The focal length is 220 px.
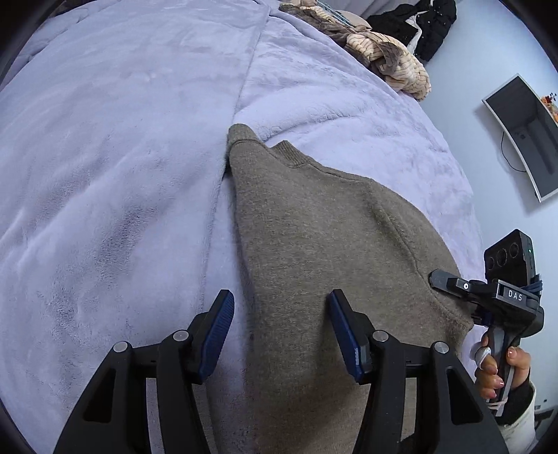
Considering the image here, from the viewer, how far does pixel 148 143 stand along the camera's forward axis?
0.492 feet

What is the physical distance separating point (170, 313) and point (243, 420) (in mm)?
94

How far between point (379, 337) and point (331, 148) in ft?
0.826

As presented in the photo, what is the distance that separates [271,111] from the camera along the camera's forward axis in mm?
229

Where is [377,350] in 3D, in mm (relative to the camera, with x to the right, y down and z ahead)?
(35, 41, 64)

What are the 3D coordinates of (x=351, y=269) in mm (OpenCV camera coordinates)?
(49, 22, 143)

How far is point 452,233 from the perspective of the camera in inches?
13.22

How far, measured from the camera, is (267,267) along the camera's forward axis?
0.419 ft

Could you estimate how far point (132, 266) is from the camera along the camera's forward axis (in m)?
0.123

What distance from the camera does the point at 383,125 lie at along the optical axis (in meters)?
0.347

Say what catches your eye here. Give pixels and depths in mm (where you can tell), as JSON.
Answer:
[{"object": "monitor", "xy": [523, 136]}, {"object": "lavender fleece blanket", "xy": [122, 157], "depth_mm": 138}, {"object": "brown knit sweater", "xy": [324, 244], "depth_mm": 142}]

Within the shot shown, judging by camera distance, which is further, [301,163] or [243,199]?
[301,163]

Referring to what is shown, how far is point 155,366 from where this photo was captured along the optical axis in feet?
0.185

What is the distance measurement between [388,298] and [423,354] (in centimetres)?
8.6

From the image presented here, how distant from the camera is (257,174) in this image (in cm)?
15.6

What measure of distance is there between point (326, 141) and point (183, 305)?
253 mm

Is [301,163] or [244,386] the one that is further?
[301,163]

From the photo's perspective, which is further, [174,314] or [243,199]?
[243,199]
